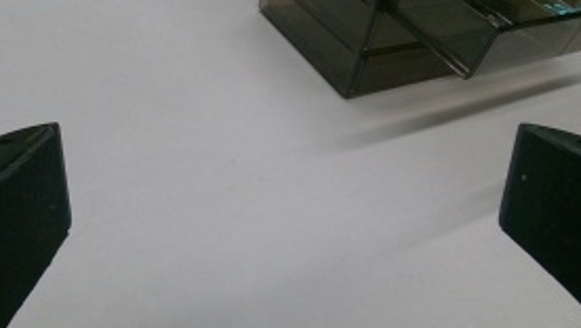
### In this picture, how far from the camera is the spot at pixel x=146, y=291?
19.5 cm

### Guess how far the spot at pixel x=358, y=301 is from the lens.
21.4 cm

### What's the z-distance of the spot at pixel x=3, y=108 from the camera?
25.2 cm

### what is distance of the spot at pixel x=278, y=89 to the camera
31.6 cm

